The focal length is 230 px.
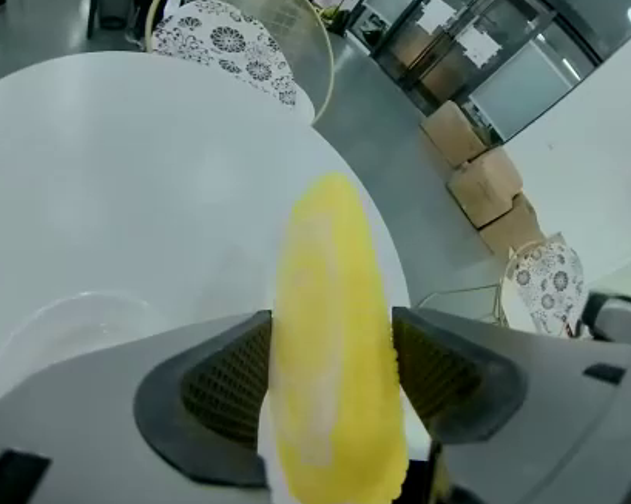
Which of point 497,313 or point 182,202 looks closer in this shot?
point 182,202

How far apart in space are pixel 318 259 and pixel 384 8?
4825 mm

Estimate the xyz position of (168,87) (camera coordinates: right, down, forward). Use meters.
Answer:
(-0.167, -0.172, 0.192)

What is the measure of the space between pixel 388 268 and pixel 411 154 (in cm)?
239.0

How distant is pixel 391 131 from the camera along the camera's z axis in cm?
218.5

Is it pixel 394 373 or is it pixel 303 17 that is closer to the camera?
pixel 394 373

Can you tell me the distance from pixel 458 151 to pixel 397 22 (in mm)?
2515

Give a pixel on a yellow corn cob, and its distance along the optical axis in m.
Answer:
(329,362), 0.088 m

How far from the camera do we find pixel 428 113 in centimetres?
308.4

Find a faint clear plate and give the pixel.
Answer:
[50,322]

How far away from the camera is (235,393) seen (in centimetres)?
7.9

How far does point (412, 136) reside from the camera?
95.93 inches

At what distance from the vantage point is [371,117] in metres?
2.095

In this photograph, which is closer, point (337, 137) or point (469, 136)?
point (337, 137)

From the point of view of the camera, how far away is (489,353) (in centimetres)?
5.4

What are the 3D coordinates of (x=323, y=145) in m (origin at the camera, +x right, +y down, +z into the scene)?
(0.009, -0.136, 0.277)

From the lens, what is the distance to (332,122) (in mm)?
1721

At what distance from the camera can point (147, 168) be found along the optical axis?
164 millimetres

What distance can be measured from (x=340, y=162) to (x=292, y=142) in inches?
2.63
